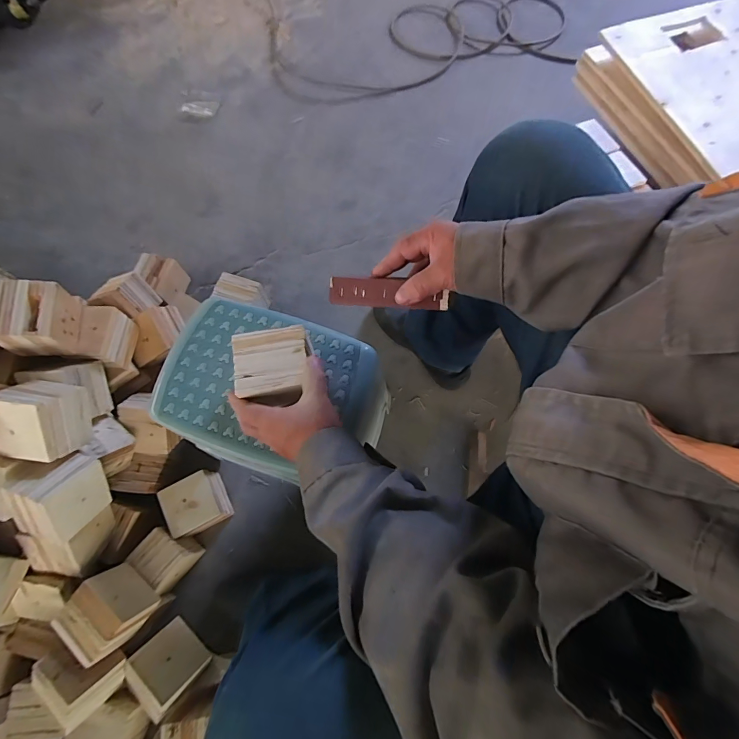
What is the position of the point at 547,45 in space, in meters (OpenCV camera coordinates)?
(0.578, -1.054, 1.266)

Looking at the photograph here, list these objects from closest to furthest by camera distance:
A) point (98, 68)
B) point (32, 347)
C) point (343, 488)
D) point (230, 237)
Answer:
point (343, 488), point (32, 347), point (230, 237), point (98, 68)

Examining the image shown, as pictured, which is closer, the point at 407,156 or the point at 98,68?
the point at 407,156

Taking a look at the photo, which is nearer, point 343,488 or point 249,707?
point 249,707

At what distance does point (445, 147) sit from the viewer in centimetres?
112.6

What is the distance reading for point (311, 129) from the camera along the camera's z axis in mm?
1156

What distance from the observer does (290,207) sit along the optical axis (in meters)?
1.05

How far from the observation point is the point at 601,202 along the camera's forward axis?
1.186 ft

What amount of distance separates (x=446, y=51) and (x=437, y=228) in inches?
48.63

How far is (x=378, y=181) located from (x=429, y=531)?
0.96 metres

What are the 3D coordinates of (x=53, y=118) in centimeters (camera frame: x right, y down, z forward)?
(-95.2, -75.6, 117.2)

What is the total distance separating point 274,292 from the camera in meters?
0.97

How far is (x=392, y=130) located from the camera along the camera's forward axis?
3.751 feet

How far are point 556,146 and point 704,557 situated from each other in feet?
1.54

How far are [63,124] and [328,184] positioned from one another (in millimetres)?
839

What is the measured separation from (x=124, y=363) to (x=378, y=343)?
1.705 ft

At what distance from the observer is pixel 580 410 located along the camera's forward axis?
0.793 feet

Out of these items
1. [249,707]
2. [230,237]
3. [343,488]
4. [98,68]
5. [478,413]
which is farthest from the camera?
[98,68]

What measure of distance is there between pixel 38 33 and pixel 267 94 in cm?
79.0

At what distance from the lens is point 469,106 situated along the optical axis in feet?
3.82

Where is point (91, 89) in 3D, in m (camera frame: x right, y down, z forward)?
(-0.857, -0.863, 1.199)

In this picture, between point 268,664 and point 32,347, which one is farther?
point 32,347

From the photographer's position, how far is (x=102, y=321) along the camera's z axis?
0.70 metres
